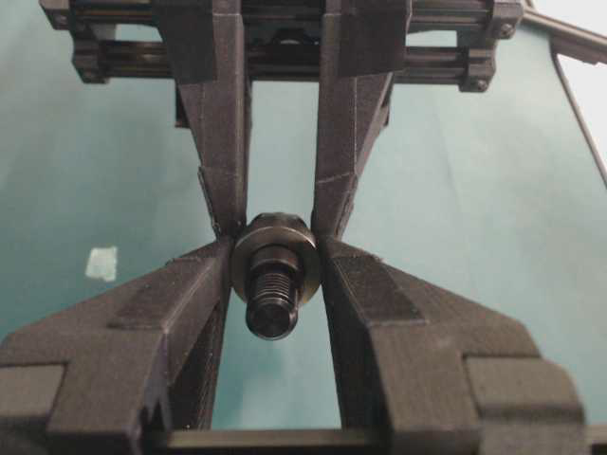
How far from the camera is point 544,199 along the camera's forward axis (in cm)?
32.5

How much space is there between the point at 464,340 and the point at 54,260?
16.9cm

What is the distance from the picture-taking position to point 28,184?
0.745 feet

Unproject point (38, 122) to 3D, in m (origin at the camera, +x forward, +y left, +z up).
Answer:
(0.247, 0.104, 0.041)

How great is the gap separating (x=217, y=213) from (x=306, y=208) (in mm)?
112

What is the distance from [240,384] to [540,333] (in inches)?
5.51

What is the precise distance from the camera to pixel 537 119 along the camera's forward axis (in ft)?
1.219

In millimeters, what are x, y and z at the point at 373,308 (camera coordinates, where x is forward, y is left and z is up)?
(92, -12, -13)

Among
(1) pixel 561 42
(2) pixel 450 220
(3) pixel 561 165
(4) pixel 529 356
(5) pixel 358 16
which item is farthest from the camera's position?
(1) pixel 561 42

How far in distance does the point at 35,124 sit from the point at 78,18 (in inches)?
4.03

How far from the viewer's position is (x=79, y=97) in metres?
0.263

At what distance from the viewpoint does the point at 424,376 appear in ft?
0.239

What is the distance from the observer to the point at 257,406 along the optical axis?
0.203 meters

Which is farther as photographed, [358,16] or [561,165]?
[561,165]

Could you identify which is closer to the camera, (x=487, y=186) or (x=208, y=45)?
(x=208, y=45)

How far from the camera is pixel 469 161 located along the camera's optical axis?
32.3cm

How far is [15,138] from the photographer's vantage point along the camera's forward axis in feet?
0.781

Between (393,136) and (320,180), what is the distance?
176 millimetres

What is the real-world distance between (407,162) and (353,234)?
63mm

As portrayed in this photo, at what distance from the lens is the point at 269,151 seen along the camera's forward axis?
0.911 ft

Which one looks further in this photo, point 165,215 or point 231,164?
point 165,215

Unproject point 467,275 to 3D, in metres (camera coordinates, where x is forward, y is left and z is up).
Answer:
(0.272, -0.079, -0.023)

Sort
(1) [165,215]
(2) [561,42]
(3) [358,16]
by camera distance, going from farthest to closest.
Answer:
(2) [561,42] > (1) [165,215] > (3) [358,16]
